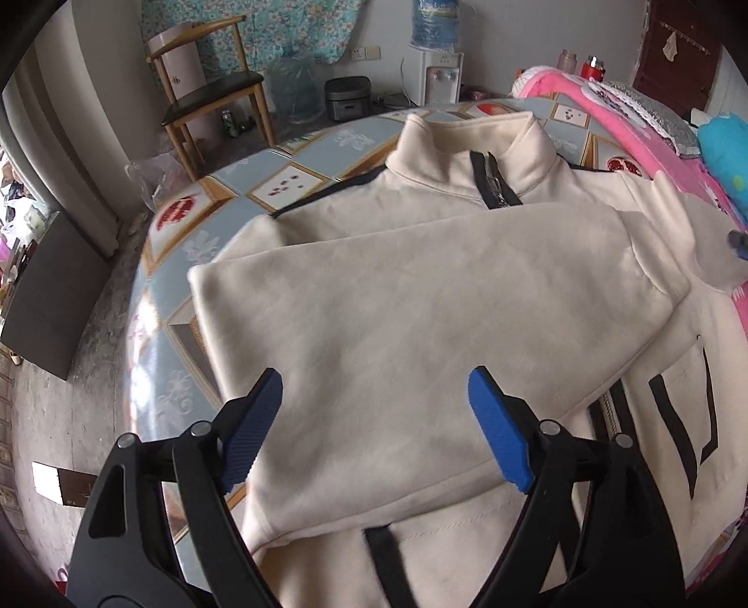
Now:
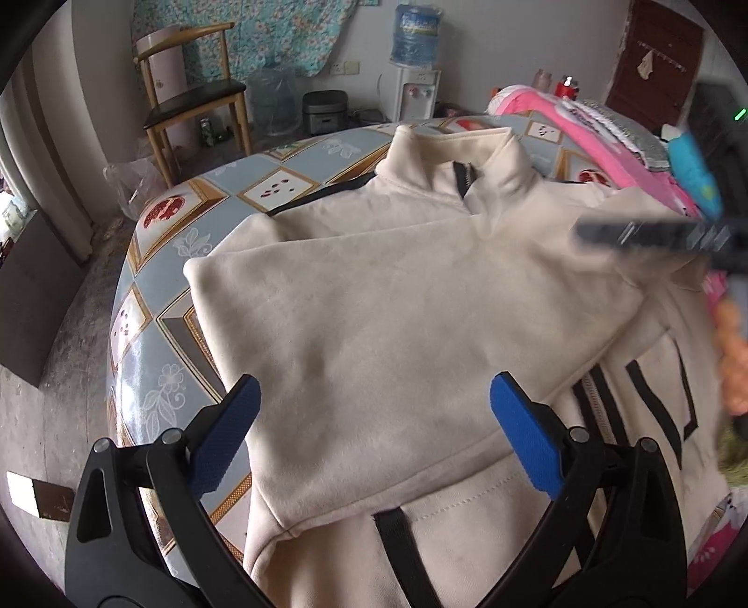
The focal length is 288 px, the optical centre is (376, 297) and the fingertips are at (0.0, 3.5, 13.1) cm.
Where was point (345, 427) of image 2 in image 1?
[339, 442]
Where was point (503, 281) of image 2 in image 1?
[520, 285]
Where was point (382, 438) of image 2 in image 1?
[376, 456]
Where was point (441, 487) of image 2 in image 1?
[433, 509]
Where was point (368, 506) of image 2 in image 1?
[357, 522]
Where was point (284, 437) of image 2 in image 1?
[278, 448]
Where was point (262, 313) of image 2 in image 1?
[262, 321]
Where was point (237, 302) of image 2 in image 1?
[238, 311]
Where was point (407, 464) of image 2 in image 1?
[399, 484]
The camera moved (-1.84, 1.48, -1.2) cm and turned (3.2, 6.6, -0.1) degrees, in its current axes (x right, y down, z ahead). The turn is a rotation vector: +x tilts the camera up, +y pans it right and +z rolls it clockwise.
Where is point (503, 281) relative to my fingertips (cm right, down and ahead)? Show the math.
Match in image 1: (520, 285)
Lens distortion: too large to triangulate
Depth by eye ≈ 20.8 cm
Right of the camera ≈ 9.9 cm
Down from the camera ≈ -1.2 cm
Offset = (right, down, depth) - fingertips = (9.9, -1.2, 20.8) - (0.0, 3.5, 13.1) = (9.9, -4.7, 7.7) cm
Between the fingers? no
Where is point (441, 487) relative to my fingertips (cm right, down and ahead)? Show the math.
Match in image 1: (433, 509)
Lens distortion: too large to triangulate
Depth by eye ≈ 12.7 cm
Right of the camera ≈ 3.5 cm
Down from the camera ≈ 10.2 cm
Offset = (right, down, depth) - fingertips = (3.5, 10.2, 12.7) - (0.0, 3.5, 13.1) = (3.5, 6.7, -0.4) cm
Between the fingers? no
